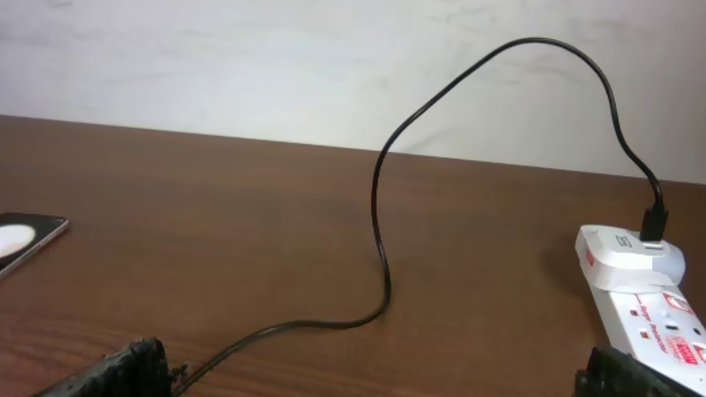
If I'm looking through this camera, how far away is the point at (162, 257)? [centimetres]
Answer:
40.8
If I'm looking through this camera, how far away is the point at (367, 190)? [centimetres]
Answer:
53.0
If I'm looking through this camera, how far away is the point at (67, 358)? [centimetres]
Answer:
30.7
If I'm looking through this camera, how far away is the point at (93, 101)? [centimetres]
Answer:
68.9
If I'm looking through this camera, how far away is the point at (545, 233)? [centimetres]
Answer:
45.0
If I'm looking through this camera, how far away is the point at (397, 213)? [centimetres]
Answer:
48.3
